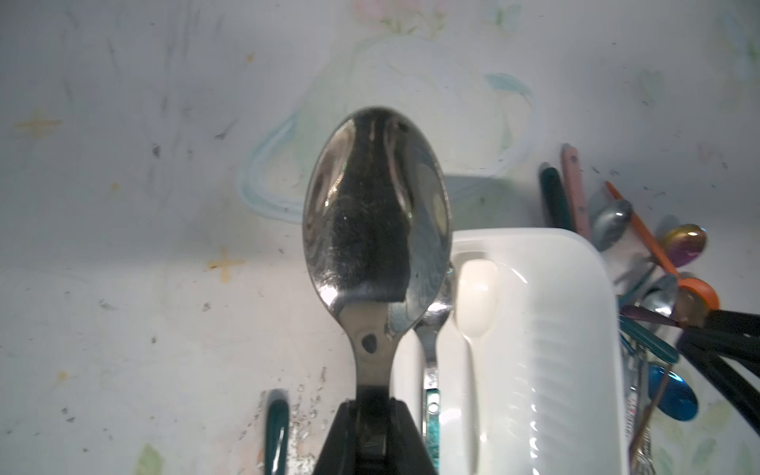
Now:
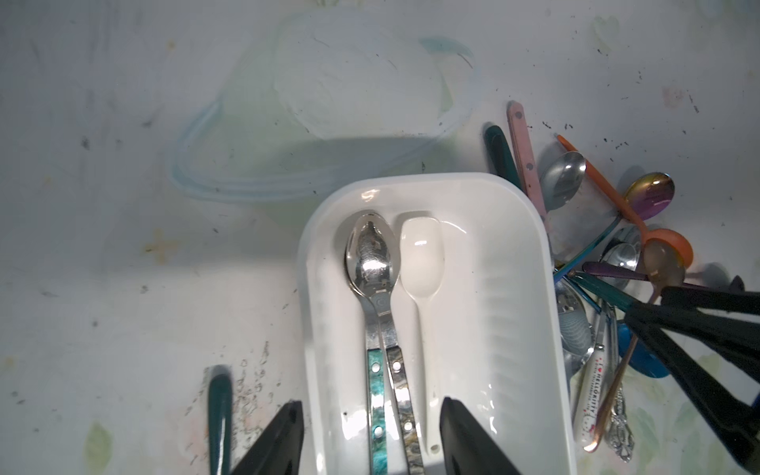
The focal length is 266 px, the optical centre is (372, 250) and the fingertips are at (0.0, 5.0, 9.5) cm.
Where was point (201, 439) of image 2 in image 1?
[253, 464]
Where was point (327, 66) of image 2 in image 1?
[399, 94]
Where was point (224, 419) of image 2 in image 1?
[280, 445]
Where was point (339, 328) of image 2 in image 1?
[401, 364]
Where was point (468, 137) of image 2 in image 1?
[525, 176]
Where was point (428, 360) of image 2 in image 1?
[479, 398]
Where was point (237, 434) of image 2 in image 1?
[289, 460]
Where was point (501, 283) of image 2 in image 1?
[556, 328]
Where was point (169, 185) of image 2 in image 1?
[237, 202]
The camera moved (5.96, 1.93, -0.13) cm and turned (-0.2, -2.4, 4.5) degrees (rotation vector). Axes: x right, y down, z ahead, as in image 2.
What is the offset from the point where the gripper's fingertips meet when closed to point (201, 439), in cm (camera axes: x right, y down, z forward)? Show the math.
Same point in image 1: (253, 464)
Lens distortion: small
With the camera's turn undone = (253, 464) rotated by (0.2, 2.4, -4.5) degrees = (283, 467)
Shift in x = 283 − 201 = 82 px
Pixels from centre = 283 − 372 = -89 px
Depth = (focal length × move right − pixels from centre × move ahead) / shift = (266 × 5.96 − (-89) × (-0.13)) / 82 = (1585.36 − 11.57) / 82 = 1573.79 / 82 = 19.2 cm
Right of the camera ≈ -12.3 cm
Down from the camera ≈ 12.7 cm
Offset = (right, down, depth) − fingertips = (-12.3, 12.7, 19.2) − (0.0, 5.0, 9.5) = (-12.3, 7.7, 9.7) cm
Is that point where the fingertips would close? no
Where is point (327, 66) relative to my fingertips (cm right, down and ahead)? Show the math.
Same point in image 1: (399, 94)
Lens distortion: small
With the camera's turn undone = (399, 94) rotated by (0.2, 2.4, -4.5) degrees = (398, 90)
Shift in x = 398 − 327 = 71 px
Pixels from centre = 398 − 372 = 26 px
Depth = (focal length × move right − pixels from centre × move ahead) / shift = (266 × 5.96 − 26 × (-0.13)) / 71 = (1585.36 − (-3.38)) / 71 = 1588.74 / 71 = 22.4 cm
Right of the camera ≈ -3.9 cm
Down from the camera ≈ -14.5 cm
Offset = (right, down, depth) − fingertips = (-3.9, -14.5, 22.4) − (0.0, 5.0, 9.5) = (-3.9, -19.5, 12.9) cm
Is that point where the fingertips would close? no
